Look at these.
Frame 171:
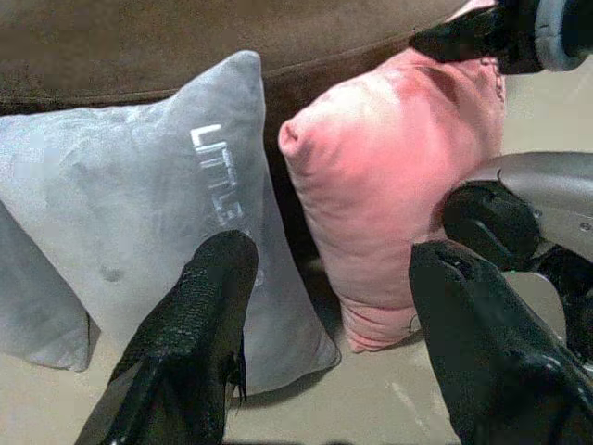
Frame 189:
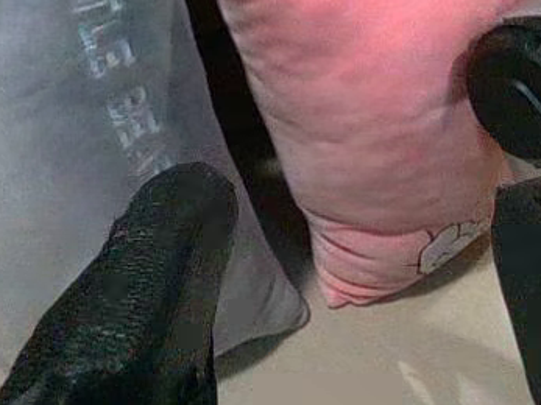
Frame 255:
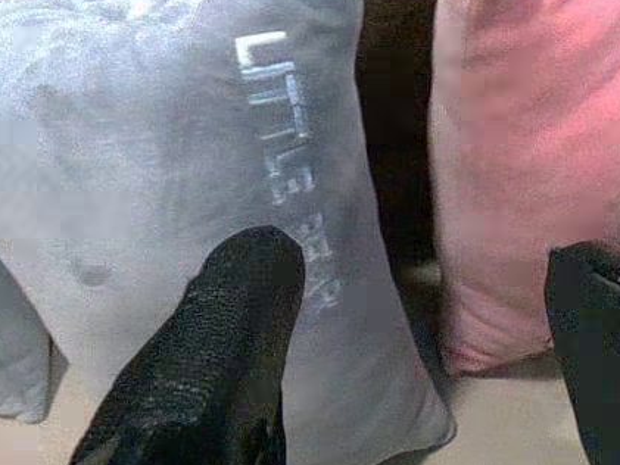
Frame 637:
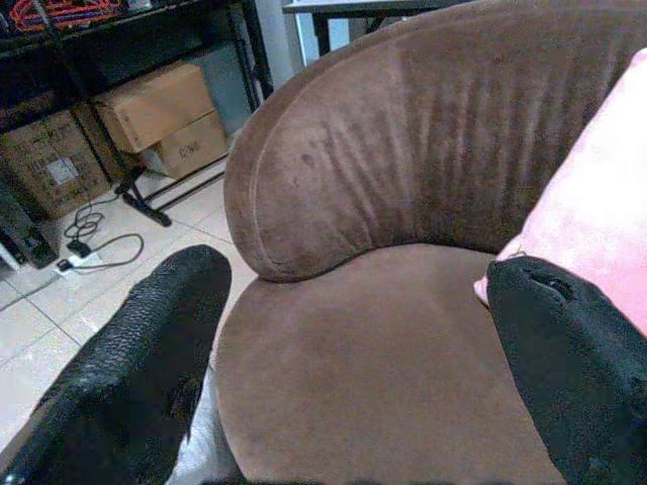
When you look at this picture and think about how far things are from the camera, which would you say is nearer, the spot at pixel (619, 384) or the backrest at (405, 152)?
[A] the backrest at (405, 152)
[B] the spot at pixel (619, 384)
[B]
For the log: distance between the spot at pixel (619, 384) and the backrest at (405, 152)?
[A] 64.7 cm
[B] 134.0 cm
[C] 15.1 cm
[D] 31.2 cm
[A]
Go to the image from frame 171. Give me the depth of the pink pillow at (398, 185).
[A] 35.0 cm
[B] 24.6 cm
[A]
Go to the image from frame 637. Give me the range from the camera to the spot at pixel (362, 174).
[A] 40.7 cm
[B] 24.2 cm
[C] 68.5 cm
[C]
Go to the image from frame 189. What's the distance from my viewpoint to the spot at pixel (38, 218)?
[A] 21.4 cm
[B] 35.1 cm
[B]
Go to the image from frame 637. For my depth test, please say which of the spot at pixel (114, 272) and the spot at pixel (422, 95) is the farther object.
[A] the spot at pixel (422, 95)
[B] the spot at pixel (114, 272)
[B]
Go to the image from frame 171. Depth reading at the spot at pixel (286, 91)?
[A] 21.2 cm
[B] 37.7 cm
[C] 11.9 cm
[B]
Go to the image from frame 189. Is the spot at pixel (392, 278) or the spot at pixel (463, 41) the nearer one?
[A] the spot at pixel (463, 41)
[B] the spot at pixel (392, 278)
[A]
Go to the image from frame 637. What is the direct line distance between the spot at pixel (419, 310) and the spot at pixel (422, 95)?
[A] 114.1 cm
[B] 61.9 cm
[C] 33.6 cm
[C]
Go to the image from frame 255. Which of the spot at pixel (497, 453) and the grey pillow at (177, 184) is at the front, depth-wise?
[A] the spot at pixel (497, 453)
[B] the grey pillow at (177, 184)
[B]
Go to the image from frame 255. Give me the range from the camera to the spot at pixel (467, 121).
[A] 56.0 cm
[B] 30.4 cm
[B]
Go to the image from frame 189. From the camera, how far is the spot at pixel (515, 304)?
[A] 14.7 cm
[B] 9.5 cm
[B]
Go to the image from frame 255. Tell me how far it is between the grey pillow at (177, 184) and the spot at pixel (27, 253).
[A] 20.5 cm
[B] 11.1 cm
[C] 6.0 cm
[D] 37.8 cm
[B]
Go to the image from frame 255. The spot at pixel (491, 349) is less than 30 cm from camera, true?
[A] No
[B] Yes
[A]
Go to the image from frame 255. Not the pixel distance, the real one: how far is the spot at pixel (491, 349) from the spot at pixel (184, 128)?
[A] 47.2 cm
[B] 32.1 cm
[B]
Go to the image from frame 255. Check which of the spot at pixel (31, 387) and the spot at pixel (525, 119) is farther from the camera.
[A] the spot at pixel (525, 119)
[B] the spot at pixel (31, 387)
[B]
